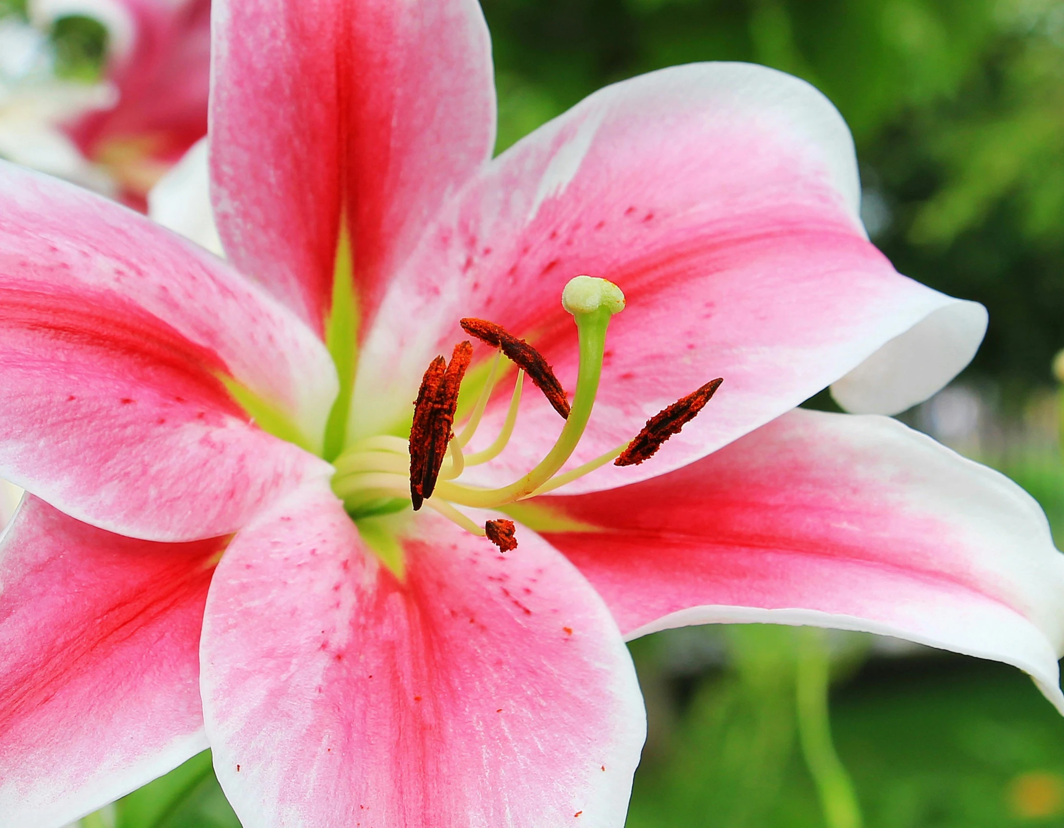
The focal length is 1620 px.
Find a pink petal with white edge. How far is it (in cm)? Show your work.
Location: (682, 268)
Endpoints: (384, 302), (980, 306)
Span in pixels = √((980 - 384)² + (306 - 302)²) = 596 px
Actual span ≈ 8.3 cm
Depth = focal length · actual span / span in pixels = 1620 · 8.3 / 596 = 22.6 cm
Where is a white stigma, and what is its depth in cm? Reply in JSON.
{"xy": [592, 295], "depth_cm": 20.2}
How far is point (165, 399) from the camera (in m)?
0.203
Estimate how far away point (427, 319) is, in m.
0.228
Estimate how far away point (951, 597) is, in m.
0.209
